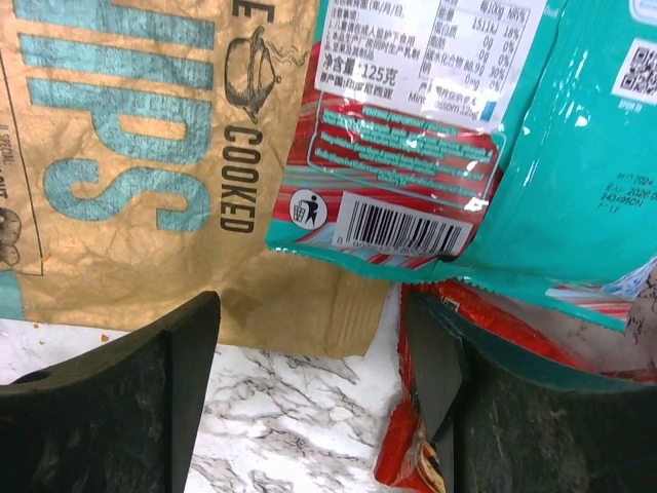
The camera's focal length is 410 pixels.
[request] How far into the scene is the point at (220, 79), counting from the camera (m)? Leave out the unit.
[reply] 0.126
[request] How far into the scene is the point at (283, 137), counting from the camera (m)? Leave out the unit.
[reply] 0.134
[request] How far into the scene is the point at (384, 425), counting from the camera (m)? Leave out the unit.
[reply] 0.194
[request] How far into the scene is the point at (361, 67), counting from the camera (m)? Leave out the unit.
[reply] 0.099
[request] How far into the scene is the point at (327, 456), counting from the camera (m)? Leave out the unit.
[reply] 0.203
[request] How far into the scene is the point at (489, 43), counting from the camera (m)? Leave out the unit.
[reply] 0.094
[request] What is the direct line distance between the point at (327, 456) and the point at (283, 137) (m)? Leave out the unit.
[reply] 0.158
[request] Calculate the distance from the point at (490, 379) to the point at (220, 79). (in m) Leave out the unit.
[reply] 0.113
